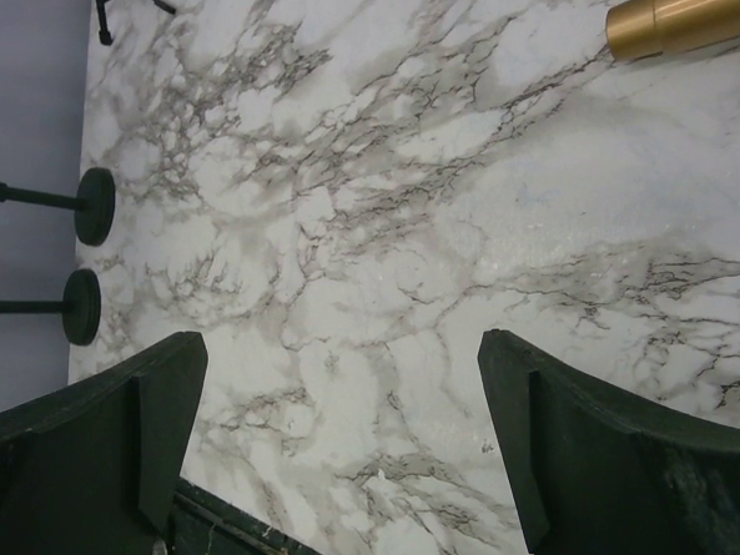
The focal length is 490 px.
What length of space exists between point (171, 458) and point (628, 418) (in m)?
0.103

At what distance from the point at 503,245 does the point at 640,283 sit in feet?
0.239

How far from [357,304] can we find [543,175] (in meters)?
0.151

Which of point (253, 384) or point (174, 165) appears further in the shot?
point (174, 165)

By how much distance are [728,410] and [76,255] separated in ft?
2.608

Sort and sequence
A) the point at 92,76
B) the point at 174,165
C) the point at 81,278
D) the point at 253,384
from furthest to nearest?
the point at 92,76, the point at 81,278, the point at 174,165, the point at 253,384

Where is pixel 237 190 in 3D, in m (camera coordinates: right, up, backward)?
(-0.123, 0.081, -0.453)

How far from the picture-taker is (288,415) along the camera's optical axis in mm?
388

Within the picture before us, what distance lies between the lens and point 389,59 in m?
0.339

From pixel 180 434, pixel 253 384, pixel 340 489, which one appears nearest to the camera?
pixel 180 434

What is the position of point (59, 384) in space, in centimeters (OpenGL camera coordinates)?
(-48.8, -16.9, -75.4)

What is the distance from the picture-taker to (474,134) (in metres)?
0.292

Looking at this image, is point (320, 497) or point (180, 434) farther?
point (320, 497)

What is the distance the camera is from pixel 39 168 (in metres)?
0.735

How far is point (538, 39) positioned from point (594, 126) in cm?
6.3

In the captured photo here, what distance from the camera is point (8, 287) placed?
70.0 centimetres

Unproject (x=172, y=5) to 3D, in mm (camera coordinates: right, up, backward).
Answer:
(-231, 319, -565)

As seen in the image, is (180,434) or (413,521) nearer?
(180,434)

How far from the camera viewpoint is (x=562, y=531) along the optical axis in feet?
0.302

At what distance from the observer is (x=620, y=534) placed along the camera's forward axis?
0.235 ft

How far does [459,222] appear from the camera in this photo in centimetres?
29.6

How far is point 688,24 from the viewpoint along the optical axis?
20.3 centimetres

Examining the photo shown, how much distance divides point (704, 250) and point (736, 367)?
5.1 cm
